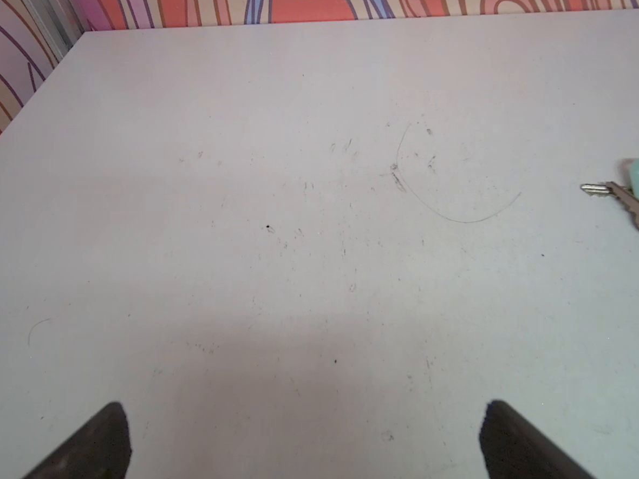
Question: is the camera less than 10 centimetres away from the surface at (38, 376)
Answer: No.

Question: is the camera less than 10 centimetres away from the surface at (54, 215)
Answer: No.

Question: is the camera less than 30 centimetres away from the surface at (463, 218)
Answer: Yes.

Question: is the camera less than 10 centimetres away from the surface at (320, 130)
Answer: No.

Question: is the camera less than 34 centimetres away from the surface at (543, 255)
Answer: Yes.

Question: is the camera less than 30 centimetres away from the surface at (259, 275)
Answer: Yes.

